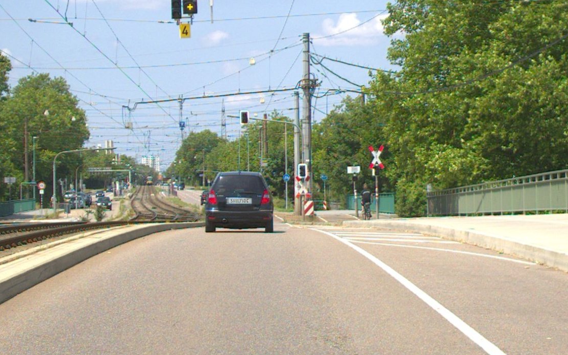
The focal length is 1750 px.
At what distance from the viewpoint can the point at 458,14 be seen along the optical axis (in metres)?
77.9

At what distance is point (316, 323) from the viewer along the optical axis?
15657 millimetres

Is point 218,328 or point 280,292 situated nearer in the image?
point 218,328

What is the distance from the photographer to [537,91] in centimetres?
7265

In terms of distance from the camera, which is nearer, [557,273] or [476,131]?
[557,273]

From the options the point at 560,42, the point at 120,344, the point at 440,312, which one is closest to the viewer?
the point at 120,344

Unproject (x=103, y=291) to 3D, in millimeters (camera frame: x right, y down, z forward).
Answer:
(-1956, 1230, 18999)

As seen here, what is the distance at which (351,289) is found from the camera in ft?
64.1

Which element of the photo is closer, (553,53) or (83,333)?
(83,333)

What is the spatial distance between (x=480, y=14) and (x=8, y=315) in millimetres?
62703

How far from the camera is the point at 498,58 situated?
74.8 metres

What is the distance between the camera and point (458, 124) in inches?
3039

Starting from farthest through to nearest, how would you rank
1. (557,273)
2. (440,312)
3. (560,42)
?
(560,42), (557,273), (440,312)

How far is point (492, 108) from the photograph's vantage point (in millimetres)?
74643

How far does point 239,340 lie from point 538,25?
208 feet

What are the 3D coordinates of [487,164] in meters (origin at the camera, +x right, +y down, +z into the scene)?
(8.68, -0.54, 74.61)

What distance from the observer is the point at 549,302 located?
17758 mm

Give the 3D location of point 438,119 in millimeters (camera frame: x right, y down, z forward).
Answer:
(6828, -2551, 77334)

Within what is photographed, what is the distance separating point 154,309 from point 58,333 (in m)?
2.36

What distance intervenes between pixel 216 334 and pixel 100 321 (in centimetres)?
160

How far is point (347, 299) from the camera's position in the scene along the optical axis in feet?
59.4

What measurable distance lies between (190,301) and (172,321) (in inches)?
81.6

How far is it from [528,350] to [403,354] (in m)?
1.00
